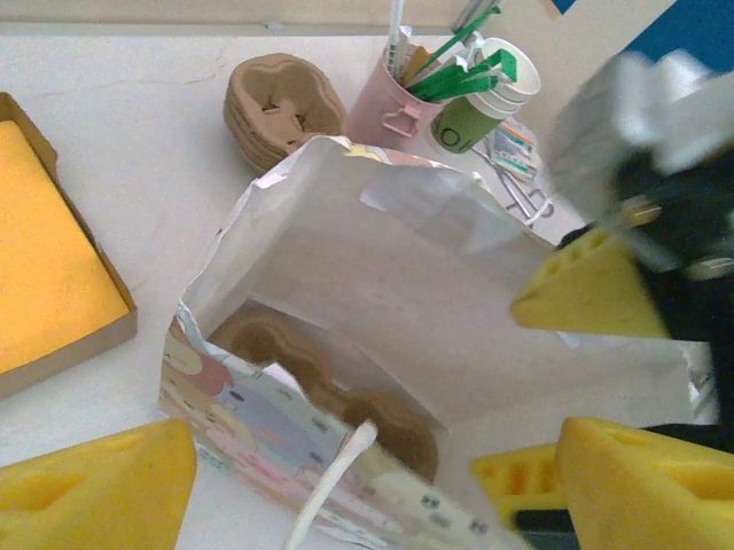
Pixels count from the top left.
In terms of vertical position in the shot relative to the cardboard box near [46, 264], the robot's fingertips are further down.
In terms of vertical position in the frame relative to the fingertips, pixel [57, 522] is further down.
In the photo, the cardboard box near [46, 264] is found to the left of the gripper.
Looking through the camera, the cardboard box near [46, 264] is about 0.339 m away.
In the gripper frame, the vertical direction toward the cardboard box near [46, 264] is down.
